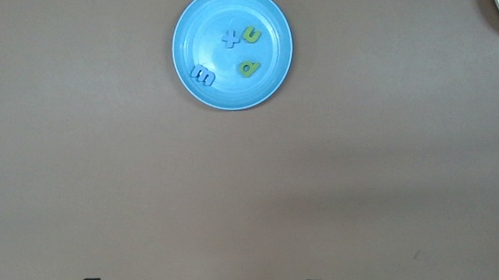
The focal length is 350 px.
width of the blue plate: 19.8 centimetres
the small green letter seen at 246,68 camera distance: 59.2 centimetres
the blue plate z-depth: 58.8 centimetres
